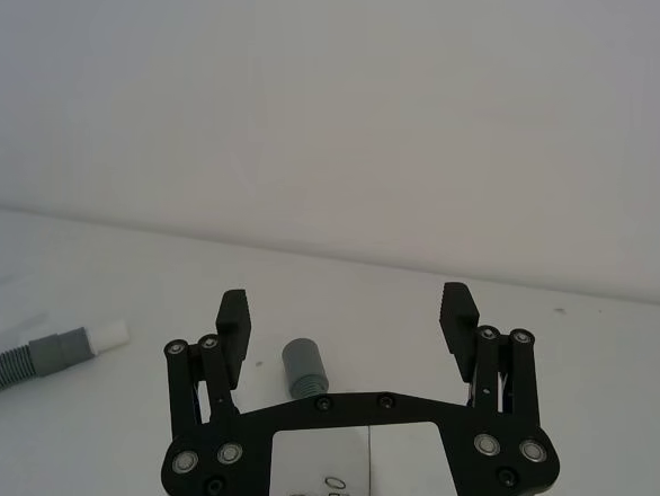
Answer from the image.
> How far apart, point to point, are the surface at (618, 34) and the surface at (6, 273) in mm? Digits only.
546
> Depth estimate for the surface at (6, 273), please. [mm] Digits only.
404
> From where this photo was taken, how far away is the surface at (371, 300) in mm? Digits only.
401
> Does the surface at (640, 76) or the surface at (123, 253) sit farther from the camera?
surface at (123, 253)
